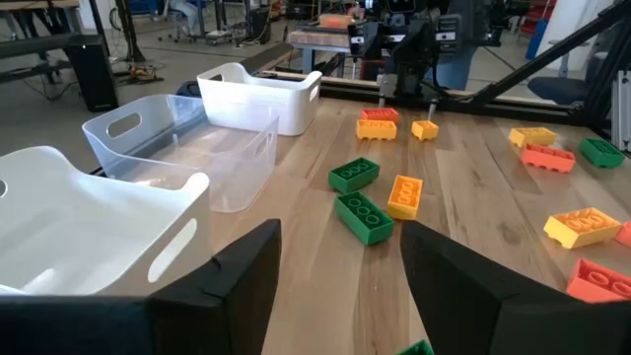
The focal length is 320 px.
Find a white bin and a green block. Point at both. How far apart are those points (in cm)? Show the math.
White bin: pixel (235, 88), depth ≈ 51.6 cm
Green block: pixel (371, 225), depth ≈ 31.7 cm
Difference in the image plane ≈ 26.9 cm
Depth difference = 51.6 - 31.7 = 19.9 cm
Distance = sqrt(difference in the image plane^2 + depth difference^2) = sqrt(26.9^2 + 19.9^2) = 33.5 cm
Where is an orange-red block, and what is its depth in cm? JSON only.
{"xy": [555, 159], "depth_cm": 46.5}
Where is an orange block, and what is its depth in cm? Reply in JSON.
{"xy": [596, 285], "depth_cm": 26.1}
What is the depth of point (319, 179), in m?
0.427
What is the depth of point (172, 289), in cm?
6.2
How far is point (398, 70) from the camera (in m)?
0.696
